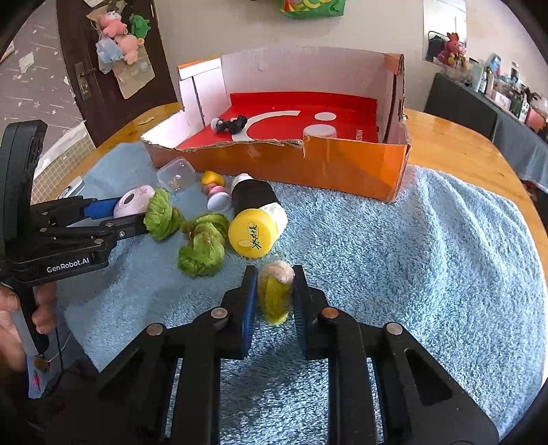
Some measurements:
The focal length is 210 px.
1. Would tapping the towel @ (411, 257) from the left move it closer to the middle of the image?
No
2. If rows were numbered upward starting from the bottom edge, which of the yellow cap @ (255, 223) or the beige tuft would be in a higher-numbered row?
The yellow cap
